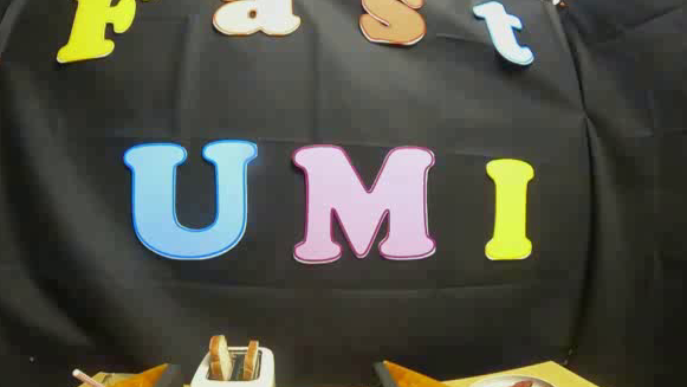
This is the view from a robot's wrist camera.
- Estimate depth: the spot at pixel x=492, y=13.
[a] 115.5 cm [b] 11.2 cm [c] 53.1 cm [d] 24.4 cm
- [a]
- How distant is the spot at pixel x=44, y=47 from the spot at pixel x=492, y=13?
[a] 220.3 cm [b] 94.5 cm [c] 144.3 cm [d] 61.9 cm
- [c]
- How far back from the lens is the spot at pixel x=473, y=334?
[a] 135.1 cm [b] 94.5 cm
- [b]
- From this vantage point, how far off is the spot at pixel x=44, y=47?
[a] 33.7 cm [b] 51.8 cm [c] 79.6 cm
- [c]
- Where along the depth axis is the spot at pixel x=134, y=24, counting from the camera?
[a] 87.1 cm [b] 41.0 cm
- [a]
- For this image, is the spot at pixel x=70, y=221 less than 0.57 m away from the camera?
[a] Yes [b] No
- [b]
